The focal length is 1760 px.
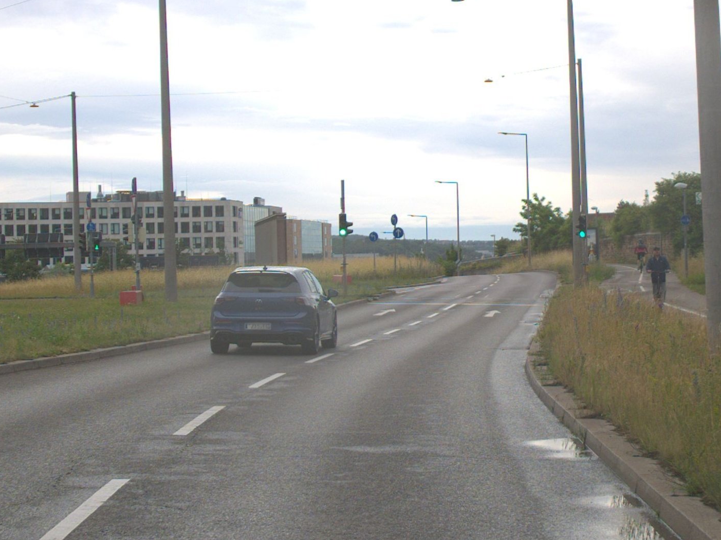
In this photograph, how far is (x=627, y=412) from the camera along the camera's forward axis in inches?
562

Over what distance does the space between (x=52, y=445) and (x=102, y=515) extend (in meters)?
3.43

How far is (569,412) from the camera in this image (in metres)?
16.0

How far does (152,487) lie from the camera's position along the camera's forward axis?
10.9 meters

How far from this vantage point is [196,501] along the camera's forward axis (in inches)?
411

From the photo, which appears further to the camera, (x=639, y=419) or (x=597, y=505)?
(x=639, y=419)

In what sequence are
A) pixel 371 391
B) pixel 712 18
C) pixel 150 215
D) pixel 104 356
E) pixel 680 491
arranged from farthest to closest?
pixel 150 215, pixel 104 356, pixel 712 18, pixel 371 391, pixel 680 491

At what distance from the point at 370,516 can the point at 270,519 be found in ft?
1.87

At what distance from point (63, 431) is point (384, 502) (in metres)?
4.40

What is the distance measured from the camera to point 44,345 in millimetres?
24684

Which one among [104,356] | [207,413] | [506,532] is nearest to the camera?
[506,532]

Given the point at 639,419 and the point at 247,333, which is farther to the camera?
the point at 247,333

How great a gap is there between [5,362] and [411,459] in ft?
35.2

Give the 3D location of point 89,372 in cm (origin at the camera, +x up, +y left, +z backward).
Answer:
(-122, 325, -2111)

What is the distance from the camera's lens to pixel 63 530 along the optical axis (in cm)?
923

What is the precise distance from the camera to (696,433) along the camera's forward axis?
1155 cm

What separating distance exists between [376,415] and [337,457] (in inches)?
131

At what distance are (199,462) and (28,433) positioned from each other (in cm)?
234

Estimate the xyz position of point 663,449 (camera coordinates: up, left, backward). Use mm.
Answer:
(-1205, -2040, -11874)

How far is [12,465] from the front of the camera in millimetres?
11939

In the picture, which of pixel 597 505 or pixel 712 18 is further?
pixel 712 18

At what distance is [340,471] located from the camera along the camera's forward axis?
1171 centimetres

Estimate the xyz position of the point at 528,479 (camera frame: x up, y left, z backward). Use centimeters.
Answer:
(-135, -109, -1142)
